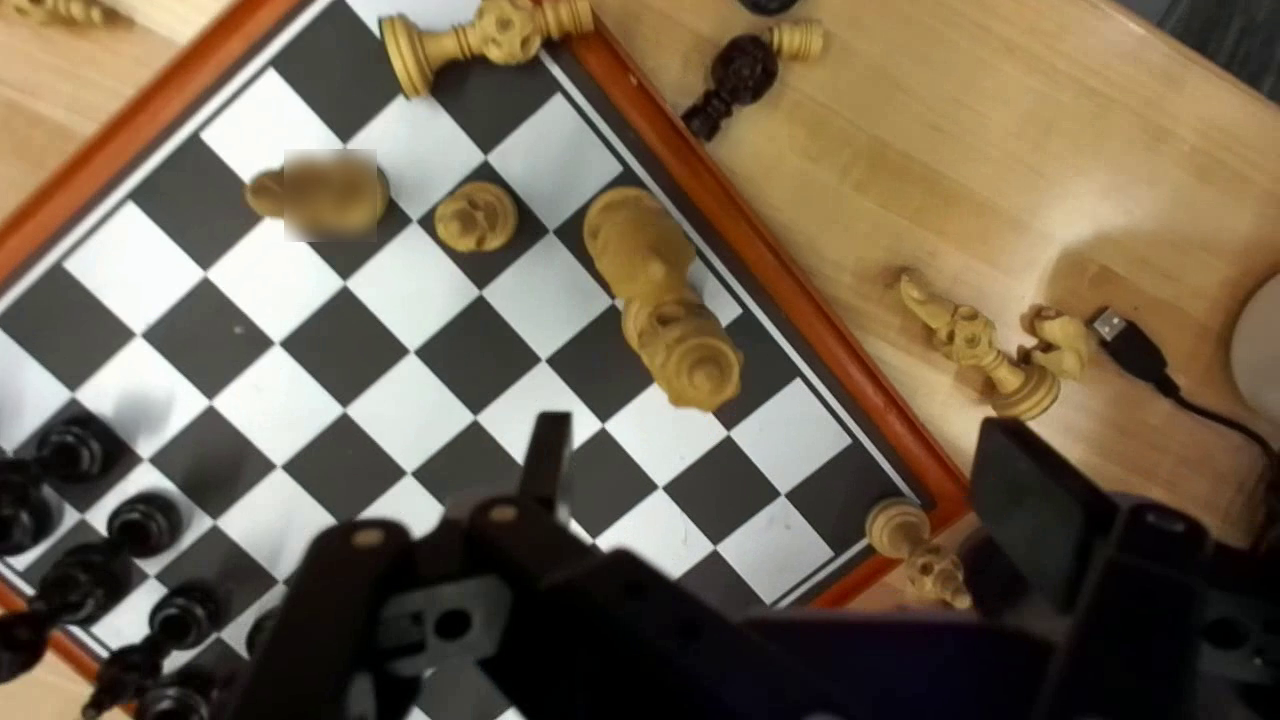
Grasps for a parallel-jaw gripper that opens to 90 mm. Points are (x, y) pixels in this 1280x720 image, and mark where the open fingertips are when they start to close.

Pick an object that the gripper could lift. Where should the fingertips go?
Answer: [[961, 401], [998, 294]]

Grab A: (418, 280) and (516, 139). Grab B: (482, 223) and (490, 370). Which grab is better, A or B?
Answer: A

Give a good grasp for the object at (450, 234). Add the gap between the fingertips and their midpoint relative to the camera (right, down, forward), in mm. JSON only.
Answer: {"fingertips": [[470, 162], [486, 272]], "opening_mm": 41, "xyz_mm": [-61, -54, 277]}

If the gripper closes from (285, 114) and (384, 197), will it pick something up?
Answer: No

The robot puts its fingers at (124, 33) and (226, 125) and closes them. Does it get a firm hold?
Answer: No

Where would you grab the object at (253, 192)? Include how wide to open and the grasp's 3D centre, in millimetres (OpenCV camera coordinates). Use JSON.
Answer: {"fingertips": [[310, 265], [313, 119]], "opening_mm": 48, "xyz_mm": [-109, -56, 245]}

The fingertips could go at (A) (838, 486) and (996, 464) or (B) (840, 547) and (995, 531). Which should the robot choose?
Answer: B

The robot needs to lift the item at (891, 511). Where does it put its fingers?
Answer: [[851, 577], [985, 521]]

